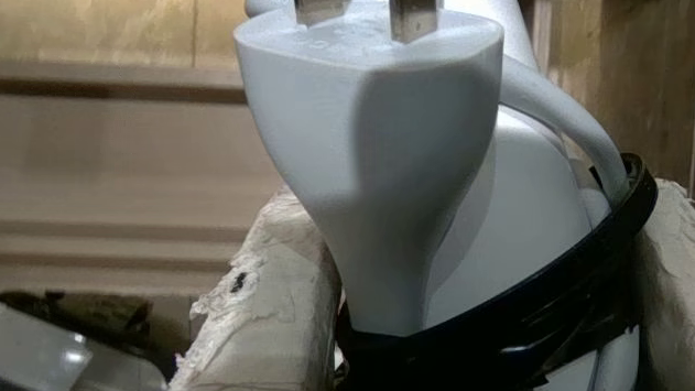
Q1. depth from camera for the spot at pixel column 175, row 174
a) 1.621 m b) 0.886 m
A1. b

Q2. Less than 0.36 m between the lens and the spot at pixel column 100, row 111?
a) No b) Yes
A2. a

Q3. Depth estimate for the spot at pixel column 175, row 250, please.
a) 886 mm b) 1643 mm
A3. a

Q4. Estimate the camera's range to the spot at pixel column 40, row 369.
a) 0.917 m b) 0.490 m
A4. a

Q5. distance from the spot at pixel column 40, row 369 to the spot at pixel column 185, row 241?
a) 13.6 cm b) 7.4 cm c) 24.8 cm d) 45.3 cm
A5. c

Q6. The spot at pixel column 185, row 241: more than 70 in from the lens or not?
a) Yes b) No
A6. b

